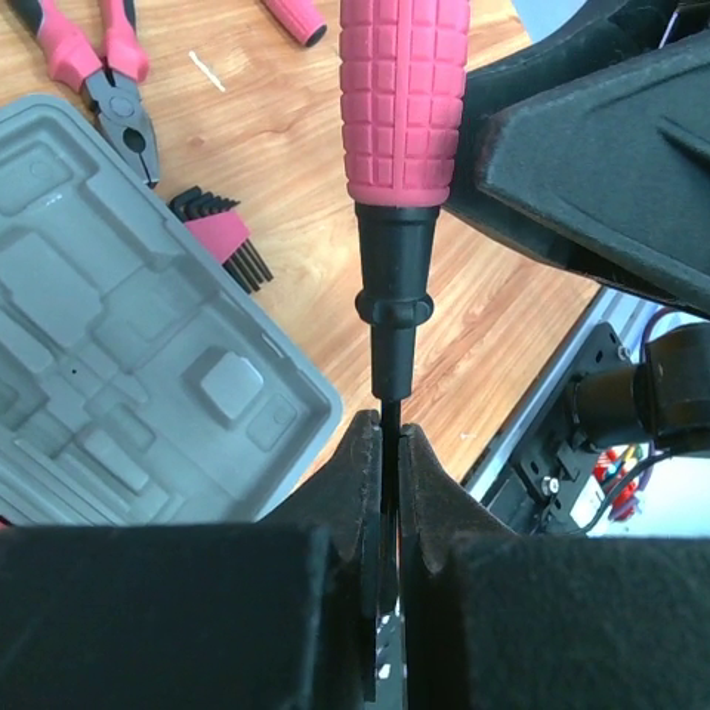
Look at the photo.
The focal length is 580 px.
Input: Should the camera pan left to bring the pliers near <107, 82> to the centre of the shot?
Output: yes
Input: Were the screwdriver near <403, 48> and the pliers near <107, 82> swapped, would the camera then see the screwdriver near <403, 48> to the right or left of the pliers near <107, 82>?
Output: left
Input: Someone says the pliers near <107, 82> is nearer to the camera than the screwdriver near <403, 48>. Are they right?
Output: no
